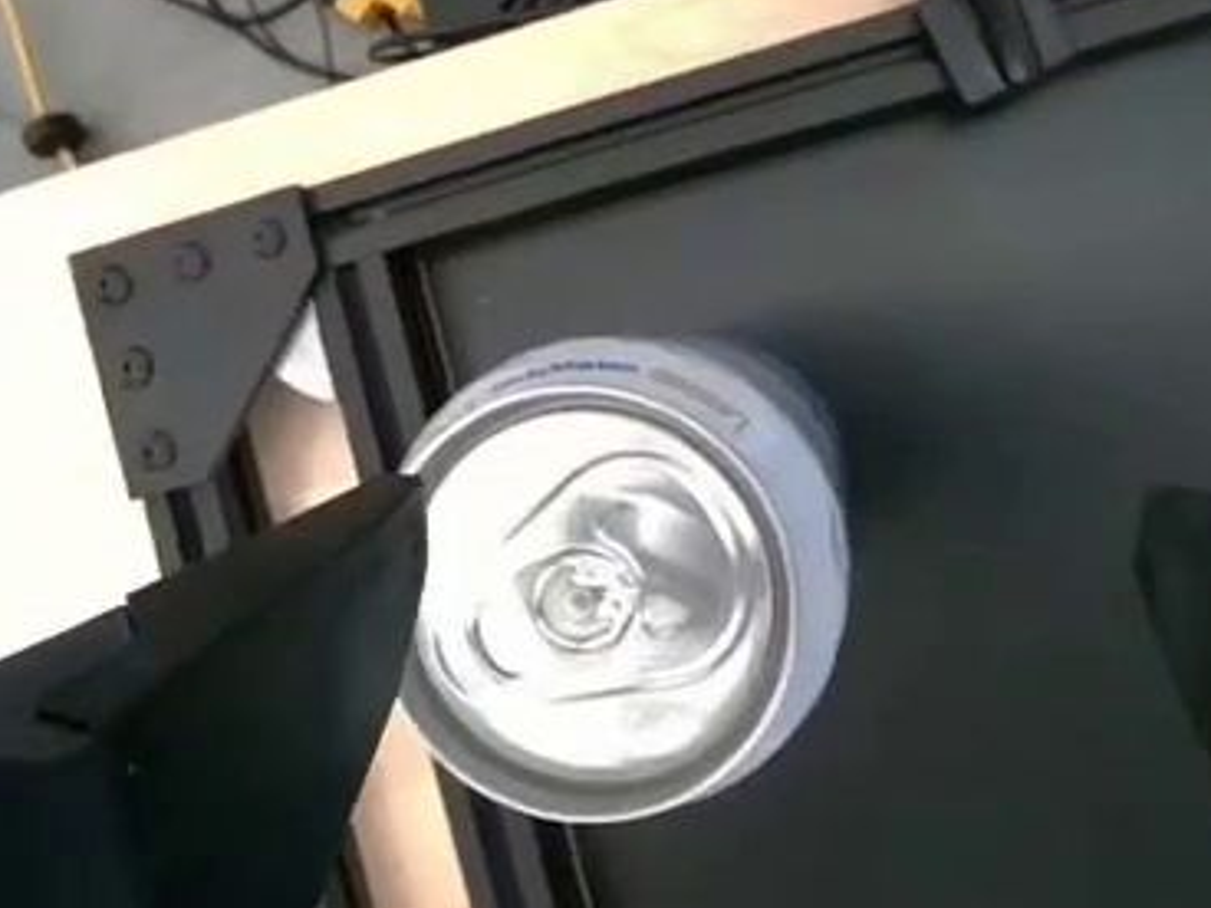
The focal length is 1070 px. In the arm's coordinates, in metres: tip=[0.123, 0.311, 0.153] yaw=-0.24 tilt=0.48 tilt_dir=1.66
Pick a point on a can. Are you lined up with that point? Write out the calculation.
Can: pixel (633, 606)
Where the gripper would land: (802, 526)
Error right in the picture ≈ -0.019 m
Error up in the picture ≈ -0.010 m
Picture right, in the arm's axes = (cos(yaw), sin(yaw)) = (cos(-0.24), sin(-0.24)) = (0.971, -0.238)
Picture up, in the arm's axes = (-sin(yaw), cos(yaw)) = (0.238, 0.971)
Move = error right * picture right + error up * picture up = -0.019 * (0.971, -0.238) + (-0.010) * (0.238, 0.971) = (-0.021, -0.005) m
Goal = tip + move = (0.123, 0.311) + (-0.021, -0.005) = (0.102, 0.306) m
Length of the move = sqrt((-0.021)^2 + (-0.005)^2) = 0.022 m
Lined up (within 0.02 m)? 0.022 >= 0.02, so no
